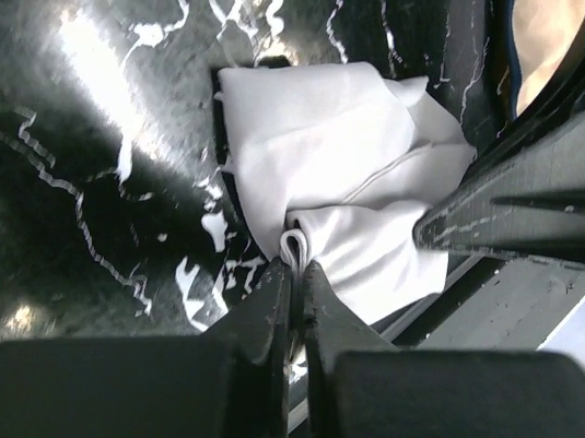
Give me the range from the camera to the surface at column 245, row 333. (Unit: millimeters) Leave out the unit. 82
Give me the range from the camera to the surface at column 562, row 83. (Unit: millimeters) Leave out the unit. 148
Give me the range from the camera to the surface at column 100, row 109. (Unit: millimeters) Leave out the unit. 109
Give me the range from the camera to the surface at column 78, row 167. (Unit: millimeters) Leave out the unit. 111
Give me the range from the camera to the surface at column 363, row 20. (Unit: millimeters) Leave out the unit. 143
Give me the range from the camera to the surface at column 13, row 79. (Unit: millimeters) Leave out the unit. 97
